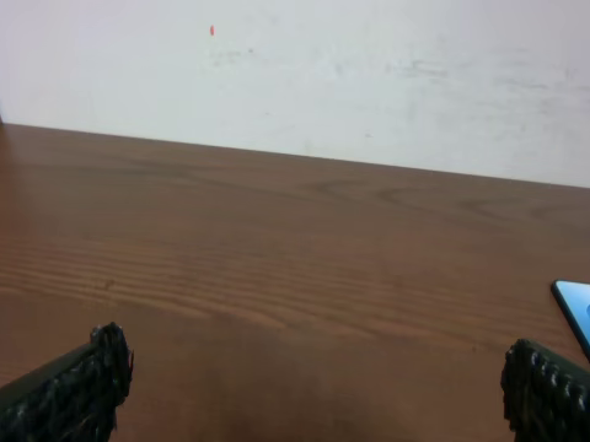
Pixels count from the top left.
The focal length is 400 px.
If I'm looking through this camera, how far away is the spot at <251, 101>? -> About 23.3 inches from the camera.
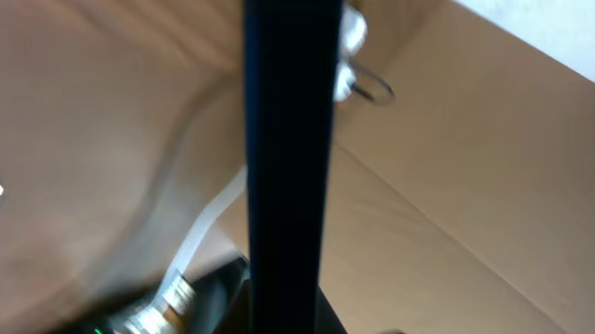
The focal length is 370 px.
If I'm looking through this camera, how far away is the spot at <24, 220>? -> About 11.3 inches from the camera.
